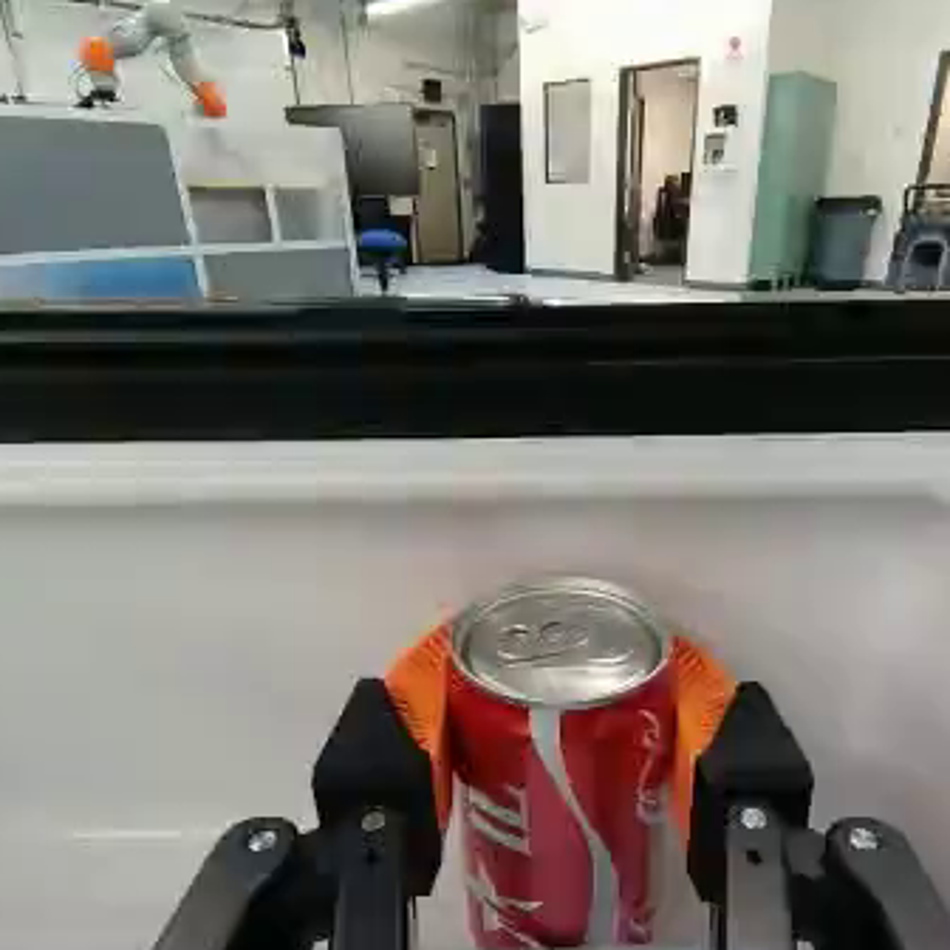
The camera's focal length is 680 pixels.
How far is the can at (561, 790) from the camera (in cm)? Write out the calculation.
Actual size ≈ 8.7 cm
Edges: (561, 578), (561, 945)
Apparent size = 945 - 578 = 367 px
Distance from the camera = focal length × actual size / apparent size = 680 × 8.7 / 367 = 16.1 cm
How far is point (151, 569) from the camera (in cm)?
18.0
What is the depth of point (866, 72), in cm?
631.5
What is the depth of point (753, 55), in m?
5.988
